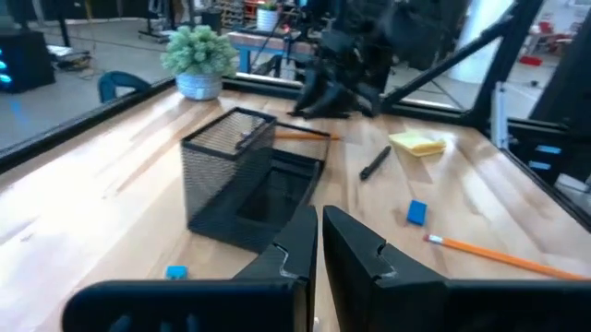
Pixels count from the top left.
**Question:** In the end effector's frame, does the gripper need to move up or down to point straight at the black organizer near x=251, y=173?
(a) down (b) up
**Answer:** a

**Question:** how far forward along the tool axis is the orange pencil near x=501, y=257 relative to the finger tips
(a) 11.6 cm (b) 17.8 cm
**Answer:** b

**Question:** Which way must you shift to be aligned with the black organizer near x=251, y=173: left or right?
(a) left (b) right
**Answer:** a

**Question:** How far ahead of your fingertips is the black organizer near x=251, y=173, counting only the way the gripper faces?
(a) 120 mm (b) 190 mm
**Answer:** b

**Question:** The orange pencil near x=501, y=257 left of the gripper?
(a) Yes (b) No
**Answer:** b

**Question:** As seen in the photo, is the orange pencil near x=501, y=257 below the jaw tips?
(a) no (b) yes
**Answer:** b

